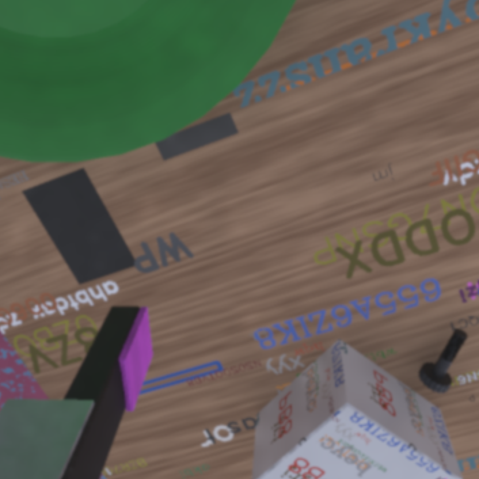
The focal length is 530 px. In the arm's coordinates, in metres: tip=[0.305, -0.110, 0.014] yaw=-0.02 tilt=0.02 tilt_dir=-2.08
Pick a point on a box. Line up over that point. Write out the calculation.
Box: at (352, 440)
Going straight down, the gripper lands at: (311, 215)
Offset right in the image ≈ 0.017 m
Offset up in the image ≈ -0.082 m
Image right, in the arm's axes = (cos(yaw), sin(yaw)) = (cos(-0.02), sin(-0.02)) = (1.000, -0.020)
Image up, in the arm's axes = (-sin(yaw), cos(yaw)) = (0.020, 1.000)
Move = offset right * image right + offset up * image up = 0.017 * (1.000, -0.020) + (-0.082) * (0.020, 1.000) = (0.015, -0.082) m
New position = tip + move = (0.305, -0.110) + (0.015, -0.082) = (0.320, -0.192) m
Distance to move = sqrt(0.015^2 + (-0.082)^2) = 0.083 m
Already lined up (within 0.02 m)? 0.083 >= 0.02, so no
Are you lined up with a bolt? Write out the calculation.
Bolt: at (438, 369)
Going straight down, the gripper lands at: (311, 215)
Offset right in the image ≈ 0.057 m
Offset up in the image ≈ -0.071 m
Image right, in the arm's axes = (cos(yaw), sin(yaw)) = (cos(-0.02), sin(-0.02)) = (1.000, -0.020)
Image up, in the arm's axes = (-sin(yaw), cos(yaw)) = (0.020, 1.000)
Move = offset right * image right + offset up * image up = 0.057 * (1.000, -0.020) + (-0.071) * (0.020, 1.000) = (0.056, -0.072) m
New position = tip + move = (0.305, -0.110) + (0.056, -0.072) = (0.361, -0.182) m
Distance to move = sqrt(0.056^2 + (-0.072)^2) = 0.091 m
Lined up (within 0.02 m)? 0.091 >= 0.02, so no
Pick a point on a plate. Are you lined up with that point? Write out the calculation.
Plate: at (88, 21)
Going straight down, the gripper lands at: (311, 215)
Offset right in the image ≈ -0.081 m
Offset up in the image ≈ 0.077 m
Image right, in the arm's axes = (cos(yaw), sin(yaw)) = (cos(-0.02), sin(-0.02)) = (1.000, -0.020)
Image up, in the arm's axes = (-sin(yaw), cos(yaw)) = (0.020, 1.000)
Move = offset right * image right + offset up * image up = -0.081 * (1.000, -0.020) + 0.077 * (0.020, 1.000) = (-0.079, 0.079) m
New position = tip + move = (0.305, -0.110) + (-0.079, 0.079) = (0.226, -0.031) m
Distance to move = sqrt((-0.079)^2 + 0.079^2) = 0.112 m
Lined up (within 0.02 m)? 0.112 >= 0.02, so no
